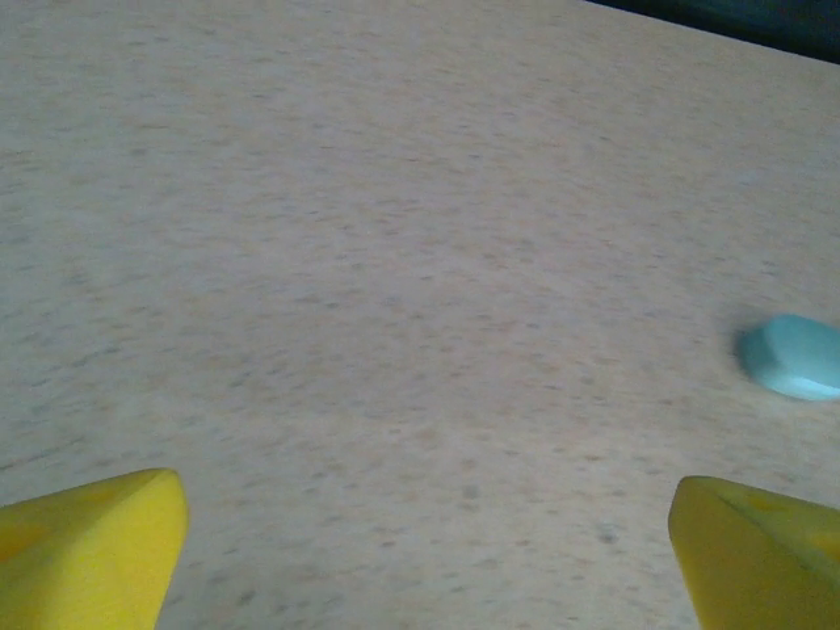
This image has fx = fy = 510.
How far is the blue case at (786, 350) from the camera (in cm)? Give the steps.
Actual span ≈ 4.3 cm
Edges: (786, 315), (786, 395)
Span in the image = 395 - 315 = 80 px
Distance from the camera = focal length * actual span / span in the image = 510 * 4.3 / 80 = 27.4 cm
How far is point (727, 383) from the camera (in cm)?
27.6
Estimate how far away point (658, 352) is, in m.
0.275
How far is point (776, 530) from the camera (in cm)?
7.2
